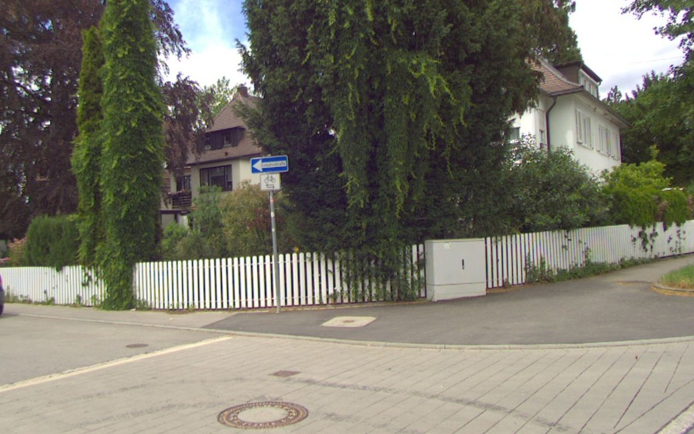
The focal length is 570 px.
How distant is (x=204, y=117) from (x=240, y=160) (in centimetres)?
441

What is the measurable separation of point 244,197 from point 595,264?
9350 millimetres

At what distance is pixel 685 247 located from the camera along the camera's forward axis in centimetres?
1954

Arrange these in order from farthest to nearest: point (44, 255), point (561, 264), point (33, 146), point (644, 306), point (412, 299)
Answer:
point (33, 146) > point (44, 255) > point (561, 264) > point (412, 299) > point (644, 306)

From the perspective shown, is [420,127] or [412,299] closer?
[420,127]

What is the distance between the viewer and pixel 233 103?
11280mm

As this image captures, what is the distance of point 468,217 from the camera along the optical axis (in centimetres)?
1214

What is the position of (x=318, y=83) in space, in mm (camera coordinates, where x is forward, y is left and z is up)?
(10341, 515, 2309)

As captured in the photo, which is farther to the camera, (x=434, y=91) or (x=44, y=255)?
(x=44, y=255)

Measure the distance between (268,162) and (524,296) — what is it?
17.4 feet

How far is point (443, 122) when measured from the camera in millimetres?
11391

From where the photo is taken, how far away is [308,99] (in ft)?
34.0

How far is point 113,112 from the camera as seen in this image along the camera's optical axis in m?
12.4

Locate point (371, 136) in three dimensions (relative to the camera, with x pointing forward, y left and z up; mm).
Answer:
(10754, -433, 1429)

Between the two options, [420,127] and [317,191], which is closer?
[420,127]

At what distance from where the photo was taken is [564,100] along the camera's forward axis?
26.9m

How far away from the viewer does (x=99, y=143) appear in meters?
13.1

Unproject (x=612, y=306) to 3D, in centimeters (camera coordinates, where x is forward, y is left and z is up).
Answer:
(980, -414, -136)

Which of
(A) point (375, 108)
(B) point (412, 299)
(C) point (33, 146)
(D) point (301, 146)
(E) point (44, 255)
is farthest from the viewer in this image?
(C) point (33, 146)

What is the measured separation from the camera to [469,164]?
12.0 meters

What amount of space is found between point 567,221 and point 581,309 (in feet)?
14.5

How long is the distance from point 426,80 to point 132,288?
789 centimetres

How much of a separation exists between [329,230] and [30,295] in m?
9.79
